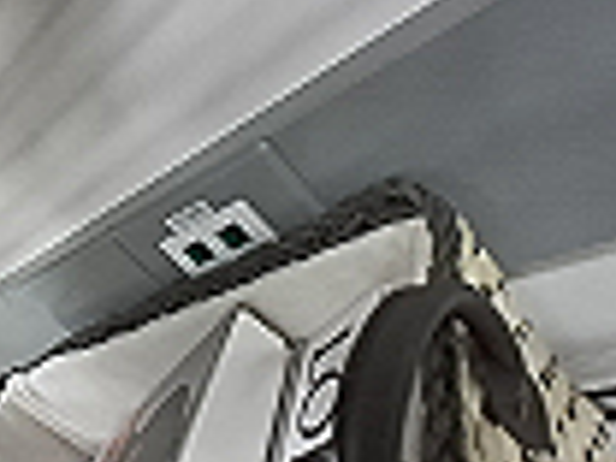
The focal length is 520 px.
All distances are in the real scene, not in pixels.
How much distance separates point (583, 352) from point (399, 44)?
9.75 inches

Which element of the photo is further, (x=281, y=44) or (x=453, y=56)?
(x=281, y=44)

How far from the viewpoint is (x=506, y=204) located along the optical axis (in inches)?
8.93

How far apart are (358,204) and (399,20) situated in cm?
8.1

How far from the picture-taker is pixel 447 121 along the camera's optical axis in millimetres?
207

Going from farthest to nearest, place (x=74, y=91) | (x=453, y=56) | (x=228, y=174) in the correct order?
(x=74, y=91) → (x=228, y=174) → (x=453, y=56)

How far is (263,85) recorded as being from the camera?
263mm

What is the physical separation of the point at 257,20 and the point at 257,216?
9.2cm

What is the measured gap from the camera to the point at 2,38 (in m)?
0.280

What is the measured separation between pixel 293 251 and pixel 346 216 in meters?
0.031

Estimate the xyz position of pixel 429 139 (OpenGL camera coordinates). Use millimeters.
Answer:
(48, 37, -214)

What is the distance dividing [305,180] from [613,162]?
11.9 centimetres

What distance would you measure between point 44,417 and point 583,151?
1.364 feet

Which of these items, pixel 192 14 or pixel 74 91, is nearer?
pixel 192 14

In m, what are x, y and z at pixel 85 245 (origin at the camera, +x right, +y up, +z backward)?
(-0.139, -0.009, -0.311)

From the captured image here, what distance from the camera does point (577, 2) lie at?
0.172m

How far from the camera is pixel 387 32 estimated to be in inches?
9.12

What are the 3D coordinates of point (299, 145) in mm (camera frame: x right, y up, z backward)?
(-4, 38, -228)

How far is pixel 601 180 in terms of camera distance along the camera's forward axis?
211 millimetres

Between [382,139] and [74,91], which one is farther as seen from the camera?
[74,91]

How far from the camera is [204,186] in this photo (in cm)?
25.3

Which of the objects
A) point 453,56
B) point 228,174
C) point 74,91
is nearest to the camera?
point 453,56

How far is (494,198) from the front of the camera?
0.740 feet
